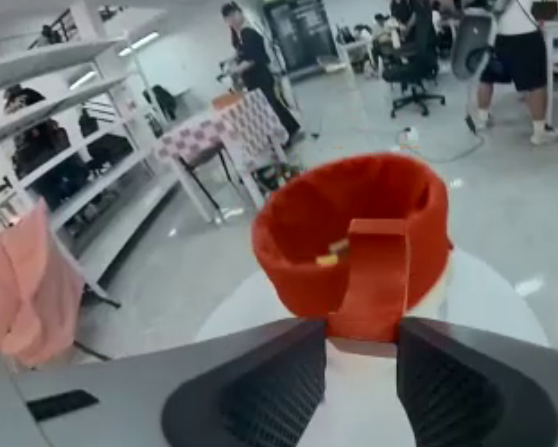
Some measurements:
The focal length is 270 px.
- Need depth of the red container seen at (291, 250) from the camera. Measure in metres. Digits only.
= 0.323
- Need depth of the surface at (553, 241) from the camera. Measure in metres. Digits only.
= 0.799
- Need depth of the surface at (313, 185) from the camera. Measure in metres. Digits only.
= 0.321
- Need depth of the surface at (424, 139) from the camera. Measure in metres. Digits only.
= 1.905
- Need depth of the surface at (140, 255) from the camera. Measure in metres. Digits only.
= 2.330
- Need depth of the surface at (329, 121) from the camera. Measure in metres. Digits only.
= 3.090
